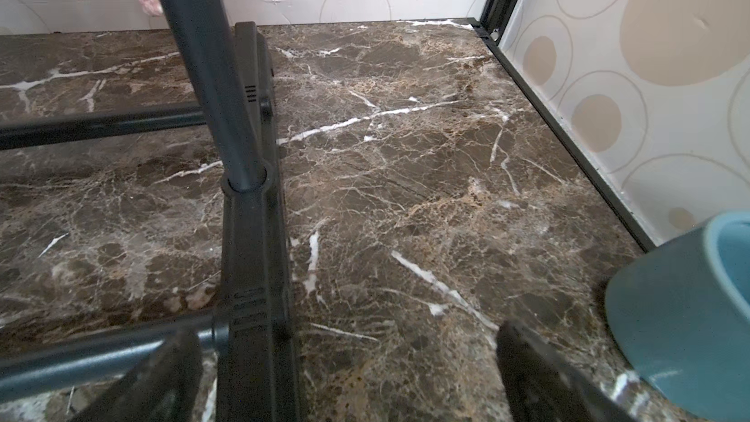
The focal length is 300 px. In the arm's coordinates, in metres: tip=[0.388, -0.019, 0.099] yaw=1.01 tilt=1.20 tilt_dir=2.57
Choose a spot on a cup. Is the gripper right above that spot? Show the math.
Cup: pixel (706, 319)
Spot straight below the gripper: (344, 388)
Gap right in the picture ~ 0.158 m
Gap up in the picture ~ 0.019 m
Picture right, in the arm's axes = (cos(yaw), sin(yaw)) = (cos(1.01), sin(1.01)) = (0.532, 0.847)
Picture up, in the arm's axes = (-sin(yaw), cos(yaw)) = (-0.847, 0.532)
Move = gap right * picture right + gap up * picture up = 0.158 * (0.532, 0.847) + 0.019 * (-0.847, 0.532) = (0.068, 0.144) m
Goal = tip + move = (0.388, -0.019) + (0.068, 0.144) = (0.456, 0.125) m
Distance to move = sqrt(0.068**2 + 0.144**2) = 0.159 m
Lined up (within 0.02 m)? 0.159 >= 0.02, so no
